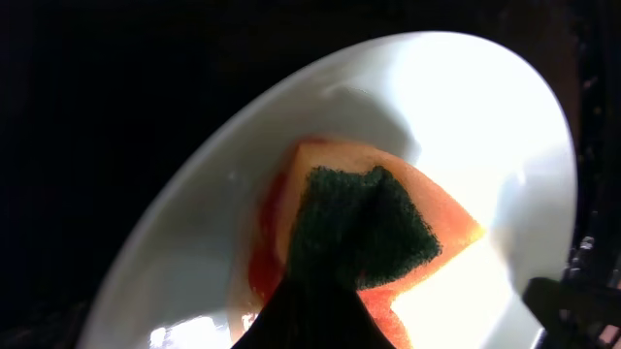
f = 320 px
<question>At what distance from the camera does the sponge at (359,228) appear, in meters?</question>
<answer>0.090</answer>
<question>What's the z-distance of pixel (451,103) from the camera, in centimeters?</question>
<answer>11.5</answer>
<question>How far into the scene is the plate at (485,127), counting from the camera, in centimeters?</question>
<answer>12.5</answer>
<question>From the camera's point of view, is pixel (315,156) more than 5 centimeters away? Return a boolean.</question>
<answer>True</answer>
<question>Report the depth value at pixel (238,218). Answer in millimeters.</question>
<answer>97</answer>
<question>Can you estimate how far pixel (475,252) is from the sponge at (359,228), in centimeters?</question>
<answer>8.6</answer>
